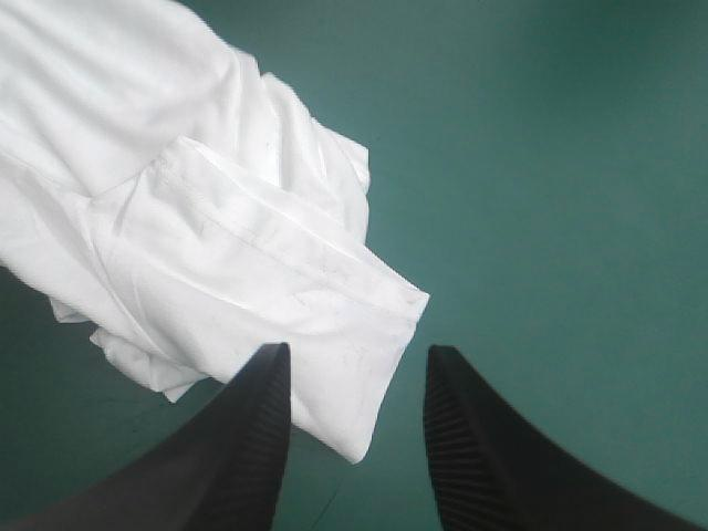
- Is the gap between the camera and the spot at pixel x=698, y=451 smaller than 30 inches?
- yes
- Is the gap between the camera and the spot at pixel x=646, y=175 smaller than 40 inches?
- yes
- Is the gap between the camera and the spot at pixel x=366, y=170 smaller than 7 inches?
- no
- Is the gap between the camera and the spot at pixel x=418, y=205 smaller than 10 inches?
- no
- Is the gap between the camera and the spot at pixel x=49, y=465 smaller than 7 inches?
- no
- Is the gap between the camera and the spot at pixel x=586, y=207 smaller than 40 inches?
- yes
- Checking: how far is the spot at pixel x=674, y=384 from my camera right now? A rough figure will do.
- 15 inches from the camera.
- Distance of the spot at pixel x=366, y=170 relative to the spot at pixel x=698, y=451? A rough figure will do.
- The distance is about 12 inches.
